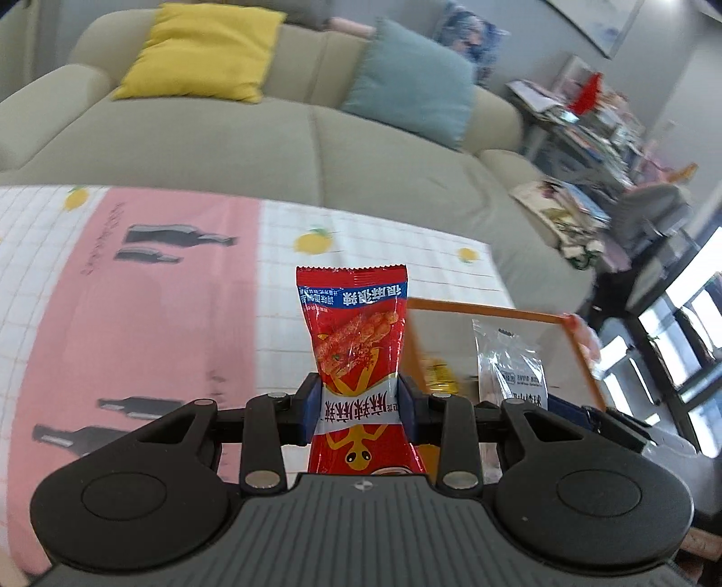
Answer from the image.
1. How far from the camera would you say point (445, 285) is in millimeters? A rough figure will do. Answer in JSON.
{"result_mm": 594}
2. Which lies at the greater depth: point (522, 519) or point (432, 435)? Answer in JSON.
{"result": "point (432, 435)"}
3. Locate the spicy snack packet and estimate the distance from the camera (millimeters). Answer in JSON.
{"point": [357, 357], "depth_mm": 152}
4. Can you see the tablecloth? Answer in JSON.
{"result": true}
